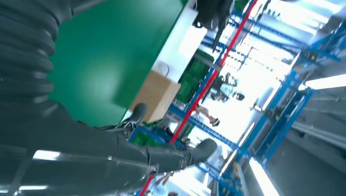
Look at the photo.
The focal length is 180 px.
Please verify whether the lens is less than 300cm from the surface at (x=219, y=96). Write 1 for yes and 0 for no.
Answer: 0
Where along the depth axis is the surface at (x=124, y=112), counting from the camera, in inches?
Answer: Roughly 30.4in.
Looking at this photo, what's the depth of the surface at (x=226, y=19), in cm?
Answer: 83.9cm.
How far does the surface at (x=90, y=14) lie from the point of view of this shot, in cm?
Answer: Around 38.7cm.
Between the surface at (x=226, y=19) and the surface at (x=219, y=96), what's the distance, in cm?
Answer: Roughly 334.7cm in a straight line.
